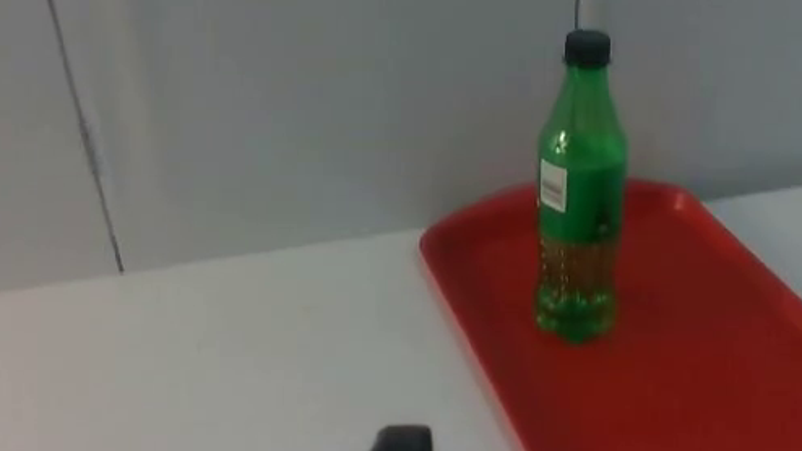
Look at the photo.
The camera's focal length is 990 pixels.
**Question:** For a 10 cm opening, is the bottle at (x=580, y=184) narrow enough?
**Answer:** yes

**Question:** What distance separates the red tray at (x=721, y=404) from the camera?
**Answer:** 67.7 cm

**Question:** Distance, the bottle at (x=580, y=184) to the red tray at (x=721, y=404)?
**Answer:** 17.9 cm

